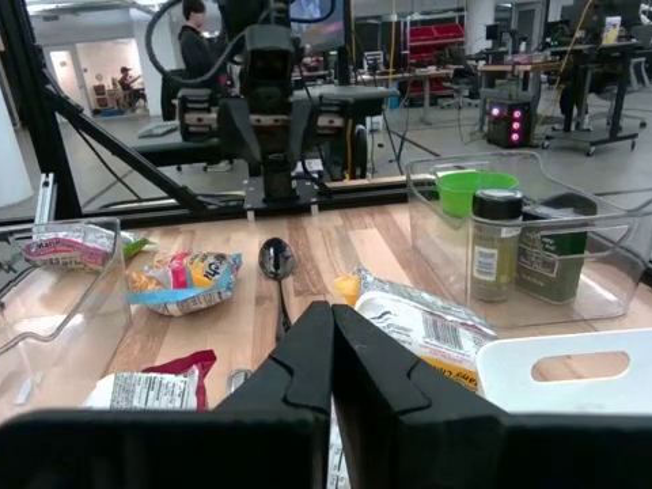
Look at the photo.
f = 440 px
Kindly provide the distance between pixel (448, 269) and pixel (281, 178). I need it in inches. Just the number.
14.2
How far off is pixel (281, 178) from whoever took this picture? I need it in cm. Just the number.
74.3
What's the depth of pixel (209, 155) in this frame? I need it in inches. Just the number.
46.1
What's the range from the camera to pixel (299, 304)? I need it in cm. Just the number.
47.6
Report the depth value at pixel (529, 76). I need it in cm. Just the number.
490.7
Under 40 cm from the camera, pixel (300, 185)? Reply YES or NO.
NO
